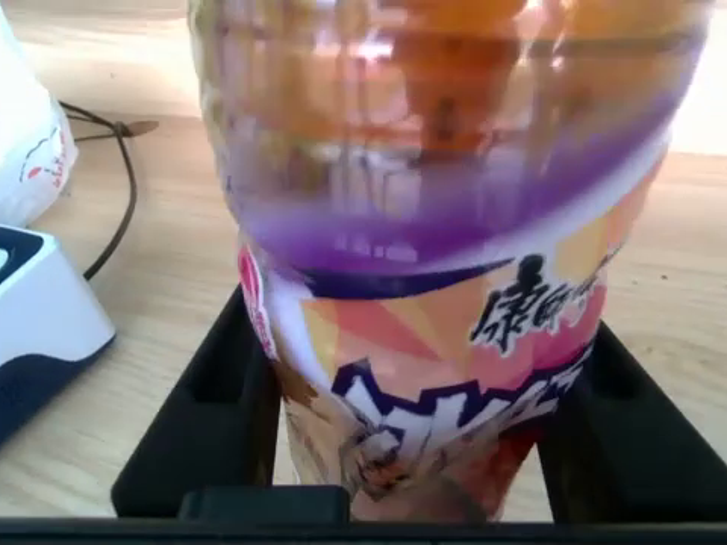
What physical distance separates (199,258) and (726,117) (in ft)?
1.21

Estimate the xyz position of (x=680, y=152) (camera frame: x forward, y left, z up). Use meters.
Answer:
(0.357, -0.230, 0.087)

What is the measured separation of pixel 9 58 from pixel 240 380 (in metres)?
0.38

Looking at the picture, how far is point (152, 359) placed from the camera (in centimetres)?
25.8

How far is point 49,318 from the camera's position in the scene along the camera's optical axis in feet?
0.78

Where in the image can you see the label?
[456, 348]

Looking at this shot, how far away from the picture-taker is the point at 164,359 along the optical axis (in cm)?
25.6

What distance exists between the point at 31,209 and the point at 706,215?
473 millimetres

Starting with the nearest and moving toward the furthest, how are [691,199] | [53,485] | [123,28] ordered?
[53,485], [691,199], [123,28]

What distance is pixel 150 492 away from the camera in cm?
6.7

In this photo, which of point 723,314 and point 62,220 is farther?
point 62,220

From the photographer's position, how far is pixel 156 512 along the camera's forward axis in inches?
2.57

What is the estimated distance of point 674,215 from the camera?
30.1 centimetres

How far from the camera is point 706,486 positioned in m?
0.07

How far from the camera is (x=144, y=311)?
0.954 feet

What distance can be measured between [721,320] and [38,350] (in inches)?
12.81

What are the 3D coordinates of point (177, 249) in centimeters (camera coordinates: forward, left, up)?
(33.6, 12.6, 1.6)

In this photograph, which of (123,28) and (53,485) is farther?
(123,28)
